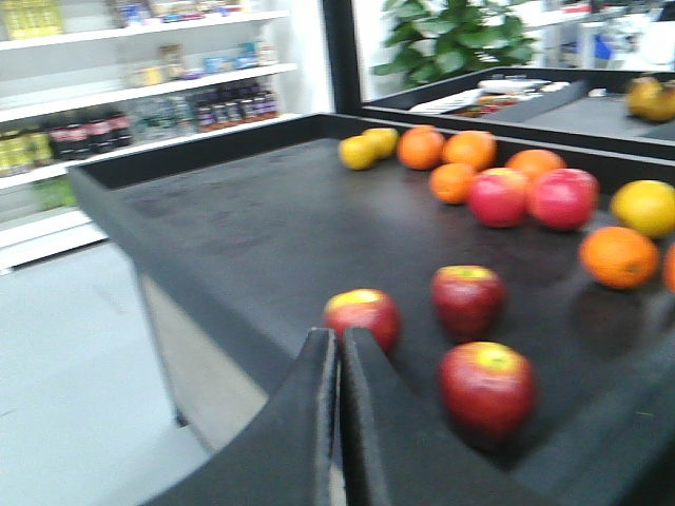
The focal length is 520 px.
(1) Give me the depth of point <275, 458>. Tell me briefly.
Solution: Roughly 68 mm.
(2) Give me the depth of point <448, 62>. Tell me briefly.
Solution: Roughly 2770 mm.
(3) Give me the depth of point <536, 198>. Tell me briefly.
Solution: Roughly 788 mm.
